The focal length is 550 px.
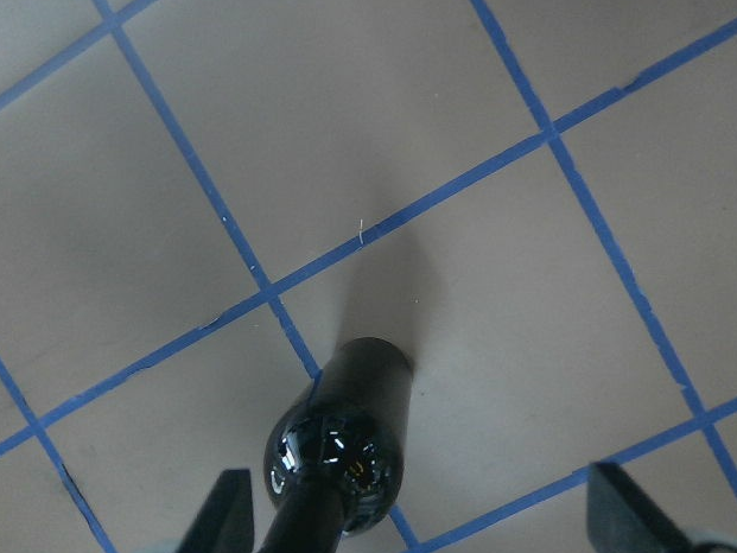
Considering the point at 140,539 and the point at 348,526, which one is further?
the point at 140,539

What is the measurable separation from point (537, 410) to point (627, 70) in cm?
25.2

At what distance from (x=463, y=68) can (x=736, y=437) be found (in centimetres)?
33.4

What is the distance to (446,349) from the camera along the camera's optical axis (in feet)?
1.366

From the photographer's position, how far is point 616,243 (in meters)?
0.390

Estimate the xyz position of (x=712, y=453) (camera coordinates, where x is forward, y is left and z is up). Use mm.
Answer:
(399, -254, -131)

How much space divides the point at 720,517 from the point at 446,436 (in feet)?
0.694

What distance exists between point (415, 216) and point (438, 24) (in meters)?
0.137

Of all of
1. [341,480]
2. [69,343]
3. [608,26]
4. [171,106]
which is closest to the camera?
[341,480]

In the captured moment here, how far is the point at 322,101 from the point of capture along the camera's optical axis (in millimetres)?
406

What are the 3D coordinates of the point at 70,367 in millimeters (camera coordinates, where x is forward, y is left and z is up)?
(462, 248, -76)

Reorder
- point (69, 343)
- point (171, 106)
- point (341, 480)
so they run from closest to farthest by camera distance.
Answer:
point (341, 480) < point (171, 106) < point (69, 343)

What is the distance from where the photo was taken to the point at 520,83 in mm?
385

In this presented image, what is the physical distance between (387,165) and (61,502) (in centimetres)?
40.2

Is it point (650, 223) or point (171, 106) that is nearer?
point (650, 223)

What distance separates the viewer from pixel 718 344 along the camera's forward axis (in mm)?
388

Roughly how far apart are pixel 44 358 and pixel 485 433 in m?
0.368

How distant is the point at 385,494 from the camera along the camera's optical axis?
0.268 metres

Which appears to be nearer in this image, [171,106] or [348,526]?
[348,526]

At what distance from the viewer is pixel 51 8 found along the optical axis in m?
0.425

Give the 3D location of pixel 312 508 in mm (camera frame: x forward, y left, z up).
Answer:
(230, 23, -97)

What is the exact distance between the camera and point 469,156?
396 mm

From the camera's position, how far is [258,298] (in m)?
0.432
